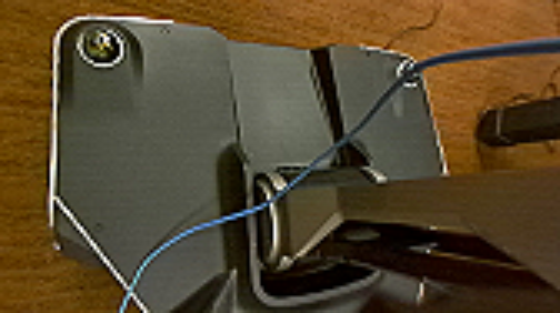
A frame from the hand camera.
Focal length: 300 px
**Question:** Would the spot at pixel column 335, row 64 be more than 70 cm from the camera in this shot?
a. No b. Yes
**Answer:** a. No

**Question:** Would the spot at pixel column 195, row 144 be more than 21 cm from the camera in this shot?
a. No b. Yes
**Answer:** b. Yes

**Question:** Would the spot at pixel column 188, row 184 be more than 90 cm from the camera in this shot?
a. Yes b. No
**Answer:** b. No

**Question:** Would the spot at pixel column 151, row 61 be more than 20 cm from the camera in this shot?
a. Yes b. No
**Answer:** a. Yes

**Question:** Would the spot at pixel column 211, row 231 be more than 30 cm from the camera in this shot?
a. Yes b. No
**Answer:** a. Yes

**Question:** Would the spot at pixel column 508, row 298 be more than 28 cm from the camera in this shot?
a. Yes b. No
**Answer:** b. No

